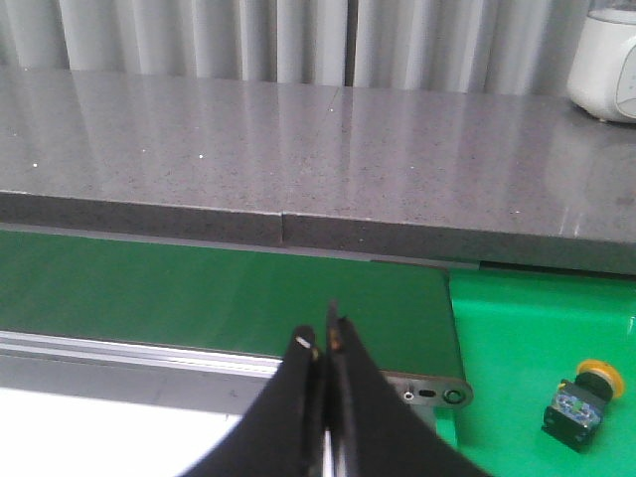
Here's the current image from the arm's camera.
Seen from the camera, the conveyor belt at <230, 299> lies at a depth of 44.7 centimetres.
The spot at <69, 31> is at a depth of 112.9 centimetres.
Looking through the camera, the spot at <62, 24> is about 114.6 centimetres away.
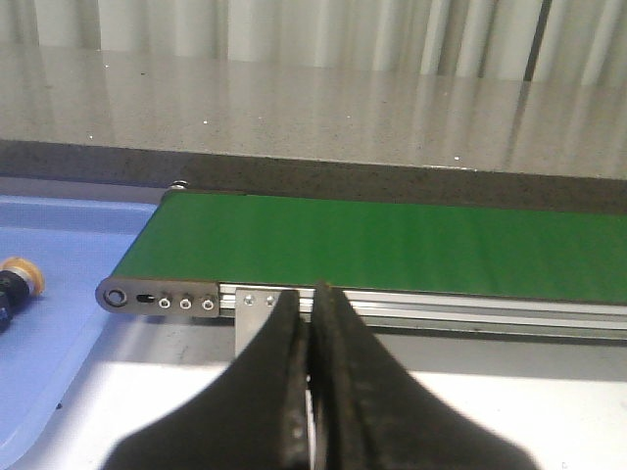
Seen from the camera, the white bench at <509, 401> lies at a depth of 34.5 centimetres.
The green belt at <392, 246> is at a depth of 39.1 centimetres.
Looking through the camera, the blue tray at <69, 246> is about 49.0 centimetres away.
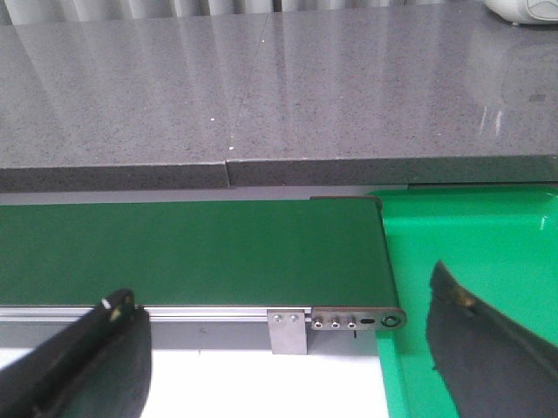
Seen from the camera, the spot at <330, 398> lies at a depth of 38.5 centimetres.
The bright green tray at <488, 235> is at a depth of 52.3 centimetres.
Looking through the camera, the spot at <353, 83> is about 67.3 centimetres away.
